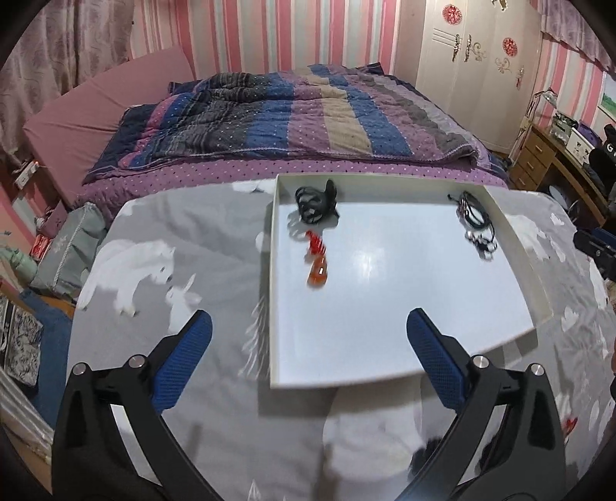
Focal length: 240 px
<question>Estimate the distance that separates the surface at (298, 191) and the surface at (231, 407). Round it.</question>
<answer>24 centimetres</answer>
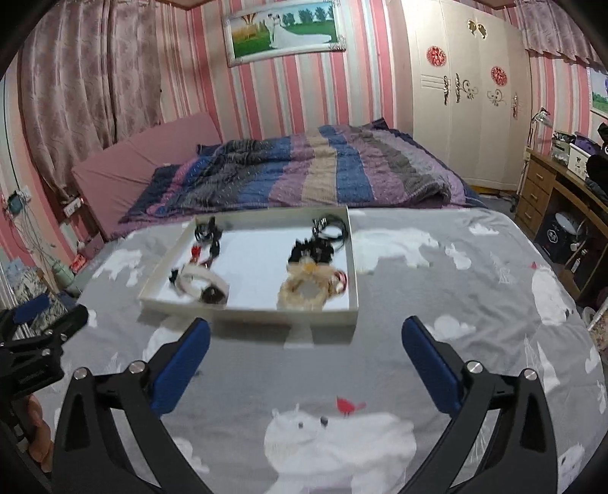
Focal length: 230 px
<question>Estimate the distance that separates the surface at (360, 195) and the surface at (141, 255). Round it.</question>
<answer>88 centimetres</answer>
